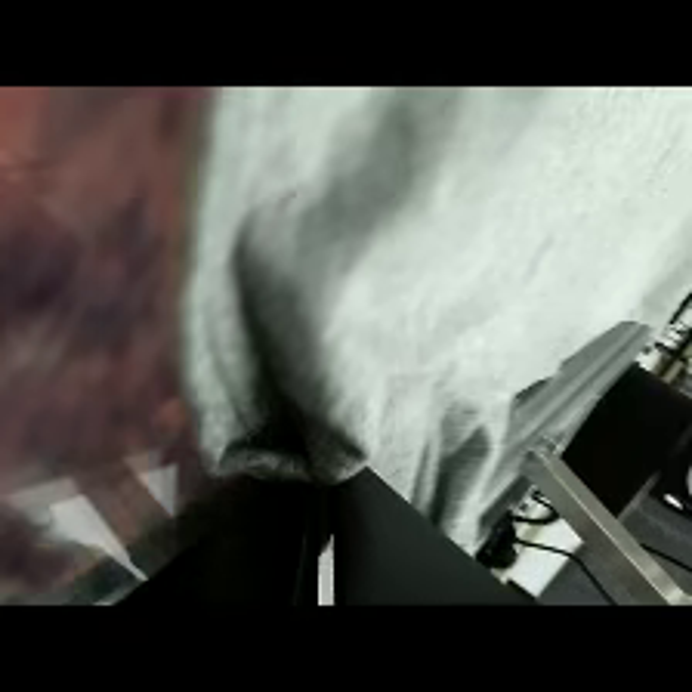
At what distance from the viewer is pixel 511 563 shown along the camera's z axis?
66.3cm

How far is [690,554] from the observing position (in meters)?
1.416

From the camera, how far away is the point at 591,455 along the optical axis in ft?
2.052

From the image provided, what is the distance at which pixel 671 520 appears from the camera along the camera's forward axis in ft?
4.721

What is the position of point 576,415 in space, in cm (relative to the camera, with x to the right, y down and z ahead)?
(18.8, 4.3, 55.0)

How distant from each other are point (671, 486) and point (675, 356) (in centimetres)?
236.5

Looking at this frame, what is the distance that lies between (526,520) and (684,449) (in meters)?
0.153

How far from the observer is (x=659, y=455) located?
59.2 centimetres

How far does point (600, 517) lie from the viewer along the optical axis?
0.459 metres

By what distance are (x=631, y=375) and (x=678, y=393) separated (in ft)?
0.127

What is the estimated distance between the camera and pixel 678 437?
0.587 meters

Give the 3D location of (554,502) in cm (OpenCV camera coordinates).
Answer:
(14.7, 9.2, 47.1)

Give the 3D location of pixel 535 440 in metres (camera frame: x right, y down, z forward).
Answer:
(0.143, 0.055, 0.496)

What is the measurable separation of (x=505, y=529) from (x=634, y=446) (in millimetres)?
129

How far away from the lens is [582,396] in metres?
0.560

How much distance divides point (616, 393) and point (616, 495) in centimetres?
8.5

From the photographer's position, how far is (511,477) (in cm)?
48.1

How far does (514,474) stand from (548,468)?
2.2 cm
